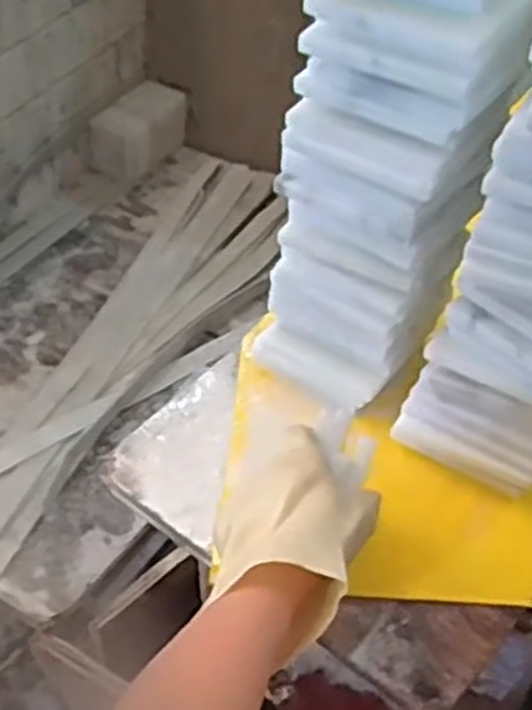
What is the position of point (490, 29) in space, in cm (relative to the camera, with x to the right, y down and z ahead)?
(11.5, -16.6, 50.5)

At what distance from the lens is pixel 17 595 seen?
1200 mm

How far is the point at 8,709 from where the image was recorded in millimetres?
1345

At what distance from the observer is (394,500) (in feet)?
2.277

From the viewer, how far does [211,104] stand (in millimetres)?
1762

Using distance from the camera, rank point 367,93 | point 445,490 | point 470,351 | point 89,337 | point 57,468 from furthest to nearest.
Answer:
point 89,337
point 57,468
point 445,490
point 470,351
point 367,93

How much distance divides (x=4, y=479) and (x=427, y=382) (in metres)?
0.795

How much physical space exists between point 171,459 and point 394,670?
0.739 ft

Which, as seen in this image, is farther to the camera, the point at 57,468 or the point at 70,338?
the point at 70,338

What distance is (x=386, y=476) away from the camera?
69.7 centimetres

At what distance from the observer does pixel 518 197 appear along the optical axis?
514 mm

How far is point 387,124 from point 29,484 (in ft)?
2.908

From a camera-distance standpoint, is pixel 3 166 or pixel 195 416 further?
pixel 3 166

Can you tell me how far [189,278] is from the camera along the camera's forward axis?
1.555 meters

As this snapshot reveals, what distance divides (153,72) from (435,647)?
4.958 ft

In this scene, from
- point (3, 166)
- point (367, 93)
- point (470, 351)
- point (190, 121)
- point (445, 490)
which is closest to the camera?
point (367, 93)

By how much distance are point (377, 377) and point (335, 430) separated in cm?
11.1

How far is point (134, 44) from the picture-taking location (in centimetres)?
181.9

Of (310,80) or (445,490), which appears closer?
(310,80)

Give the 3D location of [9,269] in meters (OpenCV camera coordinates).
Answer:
(-0.467, -0.154, 1.666)

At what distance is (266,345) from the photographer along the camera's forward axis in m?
0.729

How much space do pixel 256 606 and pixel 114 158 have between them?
60.07 inches

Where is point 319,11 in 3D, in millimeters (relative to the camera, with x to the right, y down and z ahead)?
(28, -186, 531)
